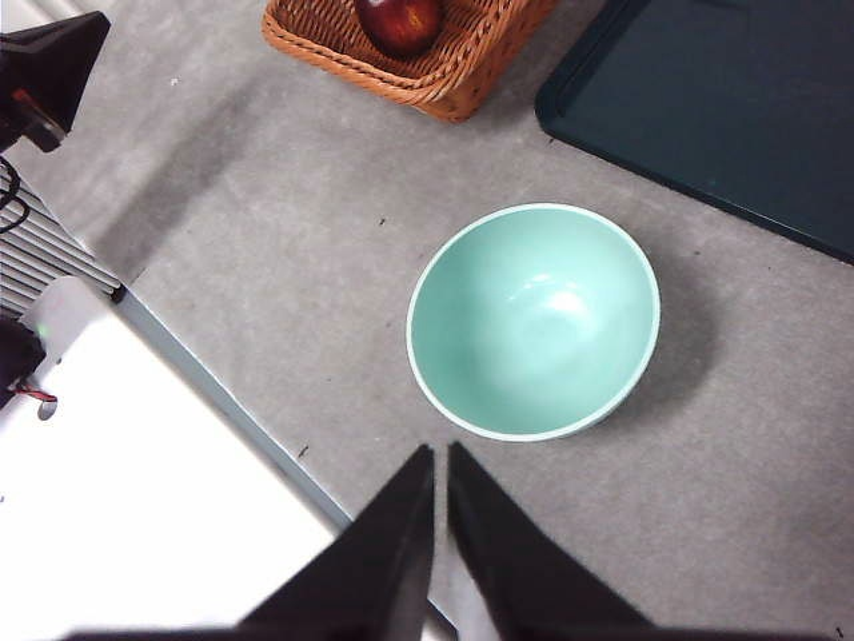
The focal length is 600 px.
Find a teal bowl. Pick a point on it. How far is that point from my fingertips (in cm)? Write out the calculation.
Where the fingertips would meet: at (442, 463), depth ≈ 12.3 cm
Teal bowl: at (534, 321), depth ≈ 33.5 cm
Ahead = object depth − fingertip depth = 33.5 − 12.3 = 21.2 cm
Right of the fingertips ≈ 5.3 cm
Down from the fingertips ≈ -2.8 cm
Straight-line distance = √(ahead² + right² + down²) = √(21.2² + 5.3² + (-2.8)²) = 22.0 cm
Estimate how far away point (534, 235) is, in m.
0.314
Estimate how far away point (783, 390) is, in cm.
28.1
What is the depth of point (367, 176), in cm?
42.6
